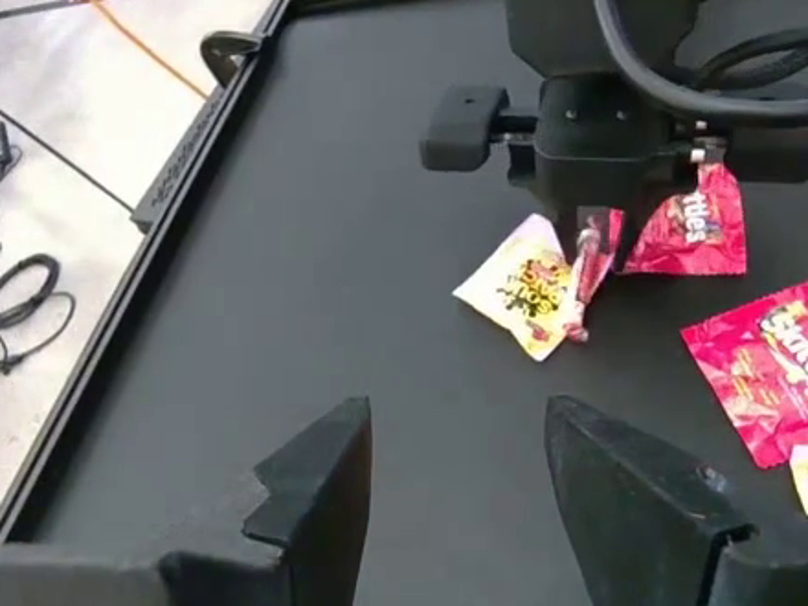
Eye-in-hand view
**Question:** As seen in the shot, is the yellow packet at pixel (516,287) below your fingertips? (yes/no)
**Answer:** No.

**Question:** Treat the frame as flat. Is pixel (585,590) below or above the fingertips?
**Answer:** In the frame, pixel (585,590) is below the fingertips.

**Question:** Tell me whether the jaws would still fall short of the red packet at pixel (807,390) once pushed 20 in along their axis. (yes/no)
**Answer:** no

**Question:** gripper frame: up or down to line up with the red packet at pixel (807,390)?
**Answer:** To aim directly at the red packet at pixel (807,390), the end effector must shift, in its own frame, down.

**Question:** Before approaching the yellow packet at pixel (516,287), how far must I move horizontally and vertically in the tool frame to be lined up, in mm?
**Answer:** To line the gripper up with the yellow packet at pixel (516,287) in its own frame, it should move 59 mm right and 48 mm down.

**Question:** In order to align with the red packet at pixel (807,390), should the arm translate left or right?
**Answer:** To grasp the red packet at pixel (807,390), the jaws have to slide right.

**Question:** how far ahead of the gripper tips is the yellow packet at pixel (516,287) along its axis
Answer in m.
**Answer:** Along the tool axis, the yellow packet at pixel (516,287) sits beyond the tool tip by 0.265 m.

